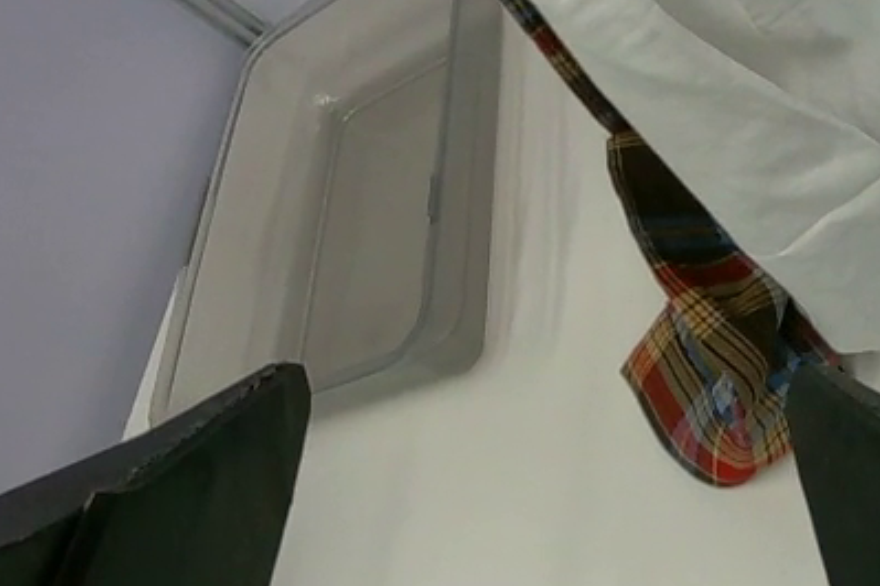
[INFO] the plaid shirt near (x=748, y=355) L/R of the jaws: right
